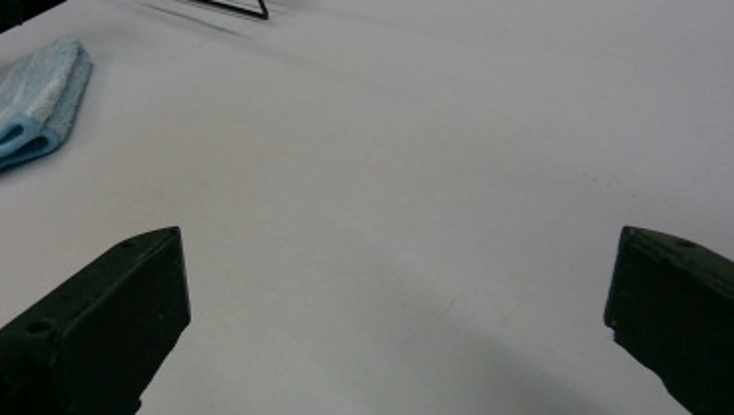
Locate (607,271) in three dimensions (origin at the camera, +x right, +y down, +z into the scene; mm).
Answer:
(80, 21, 146)

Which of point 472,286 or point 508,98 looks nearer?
point 472,286

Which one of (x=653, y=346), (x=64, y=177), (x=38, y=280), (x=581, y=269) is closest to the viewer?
(x=653, y=346)

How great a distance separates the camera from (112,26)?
41.4 centimetres

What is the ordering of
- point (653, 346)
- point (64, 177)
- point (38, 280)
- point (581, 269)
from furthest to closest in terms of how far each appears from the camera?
point (64, 177), point (38, 280), point (581, 269), point (653, 346)

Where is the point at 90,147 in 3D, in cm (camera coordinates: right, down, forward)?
(-17.8, -3.9, 27.2)

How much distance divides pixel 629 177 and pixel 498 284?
69mm

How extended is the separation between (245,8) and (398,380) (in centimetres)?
33.7

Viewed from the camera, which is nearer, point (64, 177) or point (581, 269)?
point (581, 269)

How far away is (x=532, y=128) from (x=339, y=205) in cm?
9.4

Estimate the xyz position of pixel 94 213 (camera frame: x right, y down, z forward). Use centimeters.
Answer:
(-14.6, 0.3, 22.7)

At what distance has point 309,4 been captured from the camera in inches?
13.40

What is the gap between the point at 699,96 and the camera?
0.187 meters

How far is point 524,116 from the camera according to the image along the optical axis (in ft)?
0.667

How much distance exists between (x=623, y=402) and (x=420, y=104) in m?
0.157

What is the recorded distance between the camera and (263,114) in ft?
0.830

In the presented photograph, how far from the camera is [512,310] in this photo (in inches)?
5.67

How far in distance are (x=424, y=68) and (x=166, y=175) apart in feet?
0.513

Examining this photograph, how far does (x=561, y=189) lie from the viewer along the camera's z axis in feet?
0.562

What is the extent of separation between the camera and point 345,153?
21.4 centimetres

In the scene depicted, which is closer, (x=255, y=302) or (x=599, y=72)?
(x=255, y=302)

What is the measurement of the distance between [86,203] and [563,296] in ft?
0.790

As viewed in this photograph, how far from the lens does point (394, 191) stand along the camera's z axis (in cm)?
19.0
